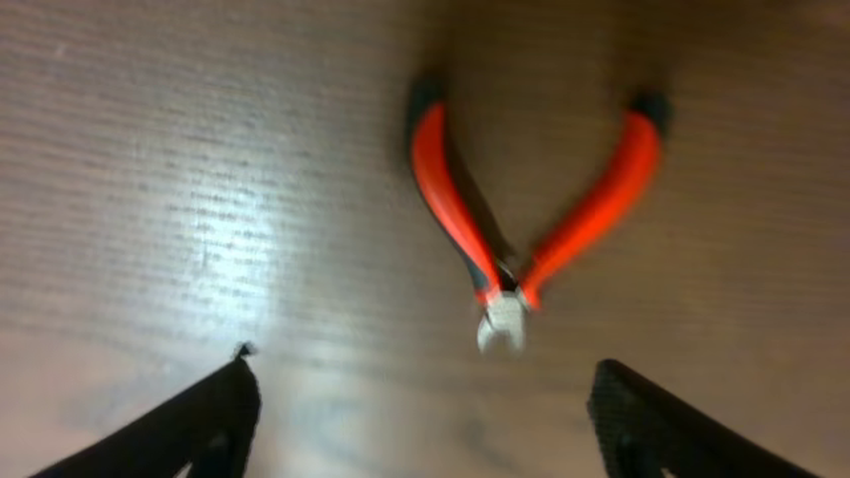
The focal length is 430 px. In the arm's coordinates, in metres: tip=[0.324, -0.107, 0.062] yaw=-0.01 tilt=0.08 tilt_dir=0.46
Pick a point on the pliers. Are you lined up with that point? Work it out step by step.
Pliers: pixel (506, 294)
Going straight down, the gripper lands at: (407, 257)
Gap right in the image ≈ 0.038 m
Gap up in the image ≈ -0.016 m
Image right, in the arm's axes = (cos(yaw), sin(yaw)) = (cos(-0.01), sin(-0.01)) = (1.000, -0.010)
Image up, in the arm's axes = (-sin(yaw), cos(yaw)) = (0.010, 1.000)
Move = gap right × image right + gap up × image up = 0.038 × (1.000, -0.010) + (-0.016) × (0.010, 1.000) = (0.038, -0.016) m
New position = tip + move = (0.324, -0.107) + (0.038, -0.016) = (0.362, -0.123) m
Length of the move = √(0.038² + (-0.016)²) = 0.041 m
Lined up (within 0.02 m)? 0.041 ≥ 0.02, so no
